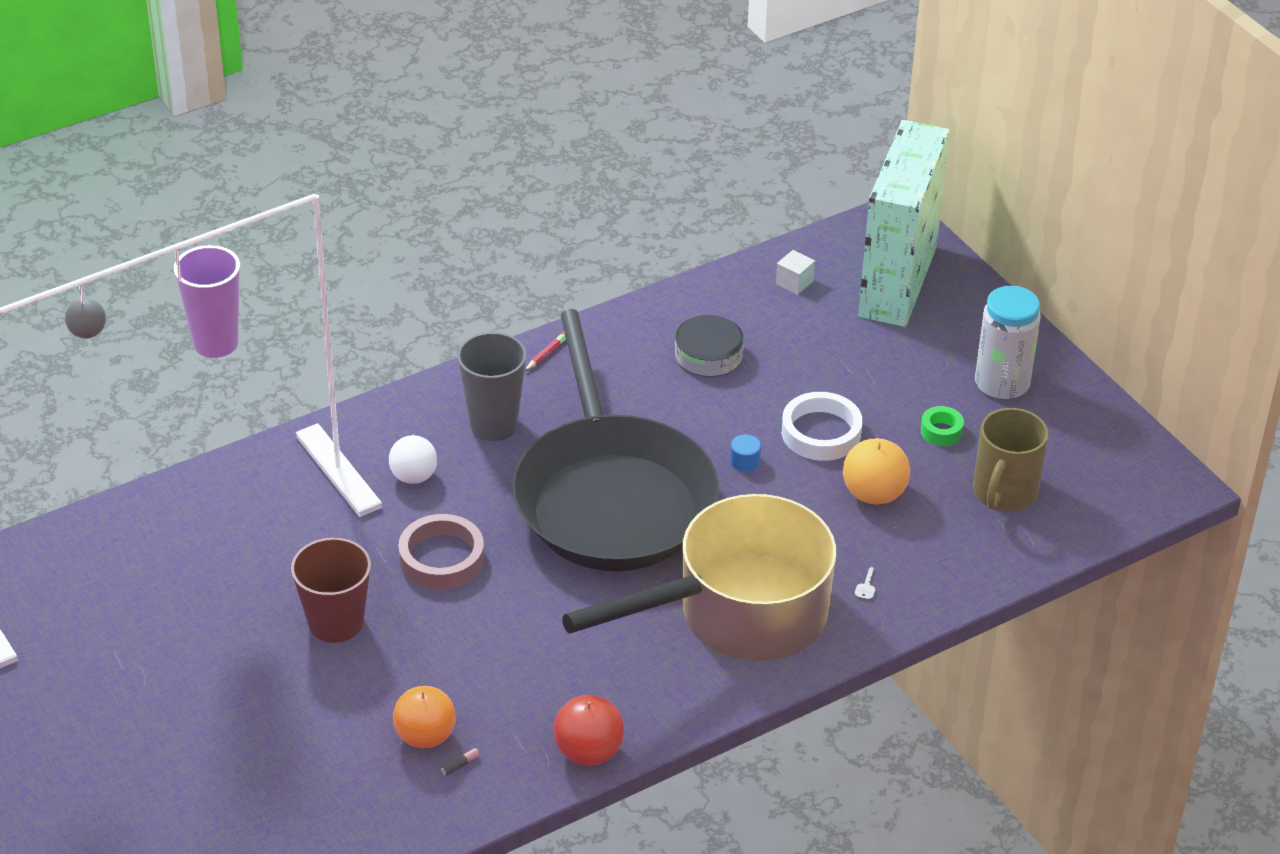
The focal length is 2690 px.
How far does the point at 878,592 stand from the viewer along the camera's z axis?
307.1cm

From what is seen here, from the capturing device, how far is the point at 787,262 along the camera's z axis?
135.65 inches

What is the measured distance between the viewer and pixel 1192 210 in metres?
3.079

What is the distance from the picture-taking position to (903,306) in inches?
133.39

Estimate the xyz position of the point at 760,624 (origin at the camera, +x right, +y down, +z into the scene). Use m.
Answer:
(0.132, 0.216, 2.949)

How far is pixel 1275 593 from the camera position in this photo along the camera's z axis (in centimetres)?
431.9

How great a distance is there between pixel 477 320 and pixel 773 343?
146.7 centimetres

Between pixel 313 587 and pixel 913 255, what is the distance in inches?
34.03

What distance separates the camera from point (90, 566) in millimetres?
3081

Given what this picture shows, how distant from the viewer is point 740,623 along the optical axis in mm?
2952

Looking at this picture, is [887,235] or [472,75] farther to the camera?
[472,75]

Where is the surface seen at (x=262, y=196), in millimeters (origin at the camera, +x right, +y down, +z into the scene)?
(-704, -430, 5023)

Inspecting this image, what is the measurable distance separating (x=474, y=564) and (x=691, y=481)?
28.9cm

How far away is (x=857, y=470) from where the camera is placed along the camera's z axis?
3.134 m

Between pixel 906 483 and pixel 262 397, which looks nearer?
pixel 906 483

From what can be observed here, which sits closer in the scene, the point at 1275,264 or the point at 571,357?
the point at 1275,264

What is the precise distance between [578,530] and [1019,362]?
1.915 ft
